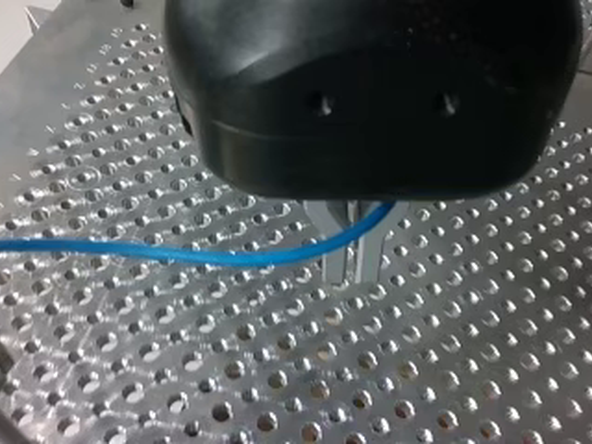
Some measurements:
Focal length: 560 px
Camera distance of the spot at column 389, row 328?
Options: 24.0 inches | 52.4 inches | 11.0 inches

11.0 inches

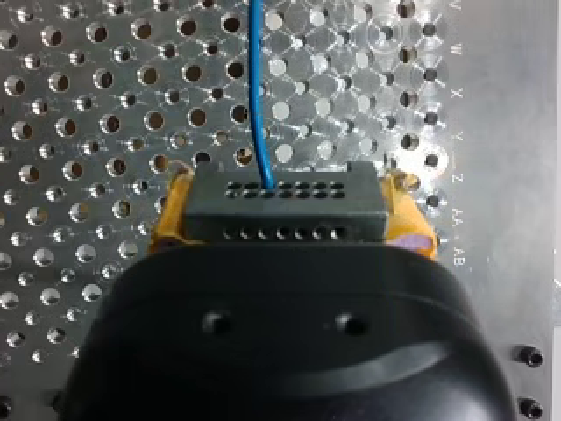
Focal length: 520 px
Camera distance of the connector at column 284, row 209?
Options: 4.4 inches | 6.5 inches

4.4 inches

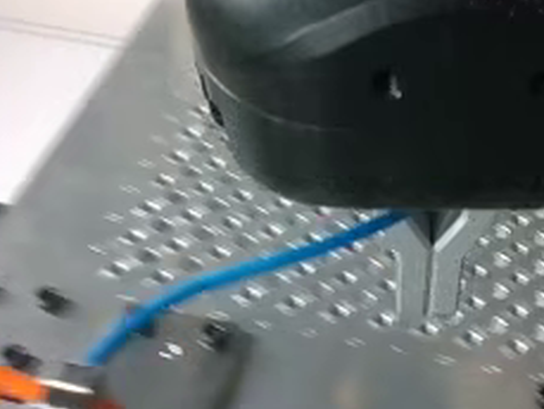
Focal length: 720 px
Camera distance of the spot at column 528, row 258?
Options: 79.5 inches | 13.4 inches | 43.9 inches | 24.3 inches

13.4 inches

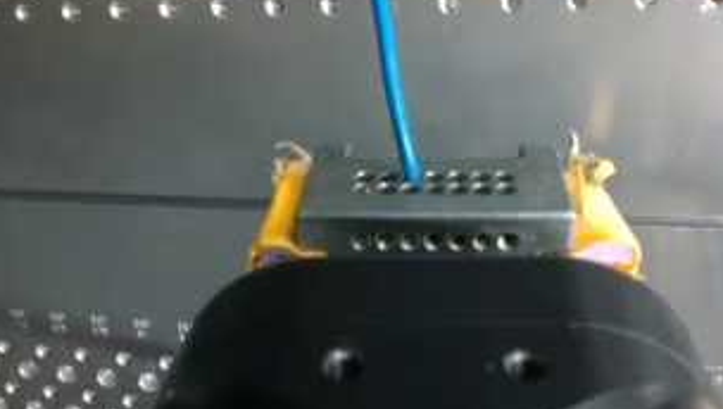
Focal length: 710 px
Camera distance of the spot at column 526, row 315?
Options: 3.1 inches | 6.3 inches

3.1 inches

